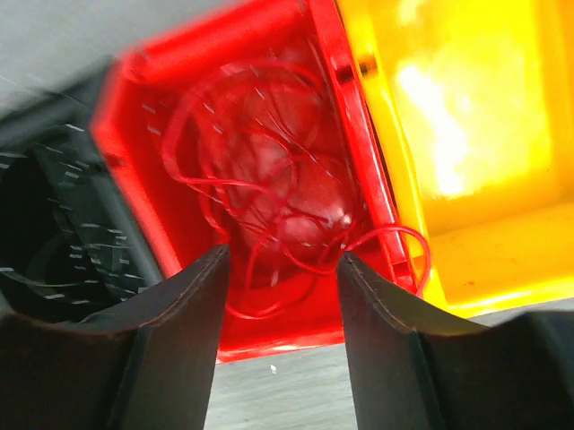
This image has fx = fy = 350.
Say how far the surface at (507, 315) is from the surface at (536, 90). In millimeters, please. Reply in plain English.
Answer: The surface at (507, 315) and the surface at (536, 90) are 149 mm apart.
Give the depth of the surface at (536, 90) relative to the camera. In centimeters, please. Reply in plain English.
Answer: The z-distance from the camera to the surface at (536, 90) is 19.4 cm.
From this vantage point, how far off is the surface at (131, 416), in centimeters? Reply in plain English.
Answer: The surface at (131, 416) appears at a camera distance of 6.7 cm.
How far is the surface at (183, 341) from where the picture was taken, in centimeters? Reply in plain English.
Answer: The surface at (183, 341) is at a depth of 8.9 cm.
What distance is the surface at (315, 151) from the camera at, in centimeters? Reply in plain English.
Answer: The surface at (315, 151) sits 22.2 cm from the camera.
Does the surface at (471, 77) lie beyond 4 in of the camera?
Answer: Yep
